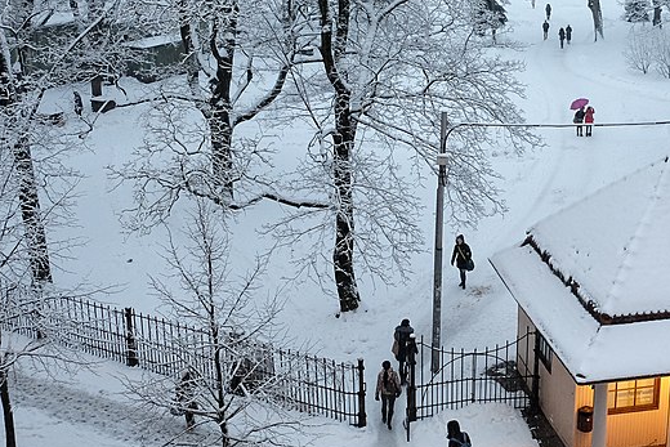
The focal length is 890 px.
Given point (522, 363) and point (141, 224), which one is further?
point (141, 224)

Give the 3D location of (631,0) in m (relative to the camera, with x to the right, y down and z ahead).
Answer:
(17.86, -13.40, 51.06)

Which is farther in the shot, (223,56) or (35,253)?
(223,56)

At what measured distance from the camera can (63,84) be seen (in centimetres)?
3272

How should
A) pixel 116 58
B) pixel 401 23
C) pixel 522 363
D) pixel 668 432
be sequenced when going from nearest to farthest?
pixel 668 432 → pixel 522 363 → pixel 401 23 → pixel 116 58

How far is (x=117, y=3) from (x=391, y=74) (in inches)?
309

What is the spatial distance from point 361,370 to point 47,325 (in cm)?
608

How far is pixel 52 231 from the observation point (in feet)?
85.5

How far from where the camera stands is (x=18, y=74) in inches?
953

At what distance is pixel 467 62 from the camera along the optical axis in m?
21.1

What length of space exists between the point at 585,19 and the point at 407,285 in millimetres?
37204

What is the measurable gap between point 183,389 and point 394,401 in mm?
4616

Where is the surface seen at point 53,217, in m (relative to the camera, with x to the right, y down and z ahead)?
(-7.67, -0.23, 25.40)

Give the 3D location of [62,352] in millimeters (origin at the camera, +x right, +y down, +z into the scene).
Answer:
(-5971, 2804, 20691)

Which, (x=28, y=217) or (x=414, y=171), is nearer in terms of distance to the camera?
(x=28, y=217)

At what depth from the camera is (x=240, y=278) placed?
23.3 meters

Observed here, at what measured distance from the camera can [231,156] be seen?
21.5 metres

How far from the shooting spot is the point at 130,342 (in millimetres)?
19810

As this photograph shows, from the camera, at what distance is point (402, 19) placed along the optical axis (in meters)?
22.6

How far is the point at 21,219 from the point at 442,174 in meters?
10.2

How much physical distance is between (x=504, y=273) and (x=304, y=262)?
564 centimetres

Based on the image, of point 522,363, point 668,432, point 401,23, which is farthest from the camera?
point 401,23

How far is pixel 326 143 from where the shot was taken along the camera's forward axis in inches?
855
